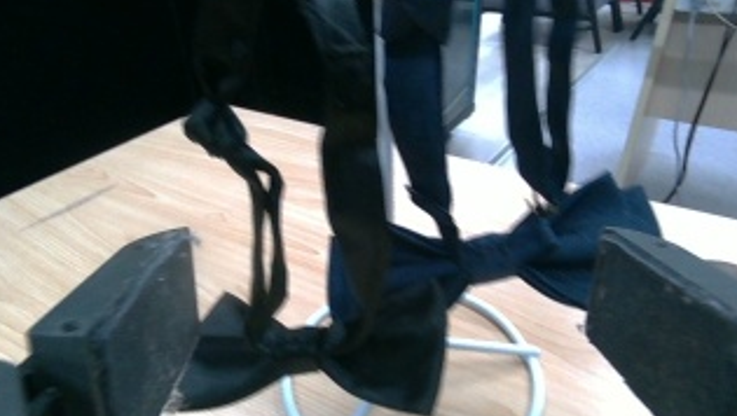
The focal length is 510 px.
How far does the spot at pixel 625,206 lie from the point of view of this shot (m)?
roughly 0.18 metres
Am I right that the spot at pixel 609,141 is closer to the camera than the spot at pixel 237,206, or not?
no
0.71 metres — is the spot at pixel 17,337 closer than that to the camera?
yes
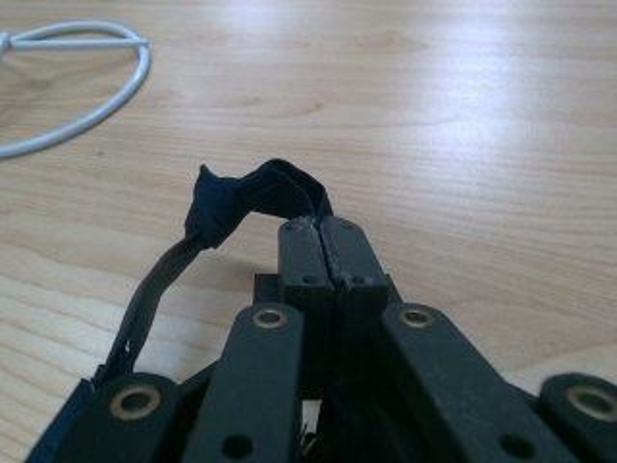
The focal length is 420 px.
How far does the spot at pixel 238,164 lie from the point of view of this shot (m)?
roughly 0.19 metres
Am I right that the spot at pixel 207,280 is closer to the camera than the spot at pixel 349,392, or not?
no
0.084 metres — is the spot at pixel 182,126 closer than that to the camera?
no
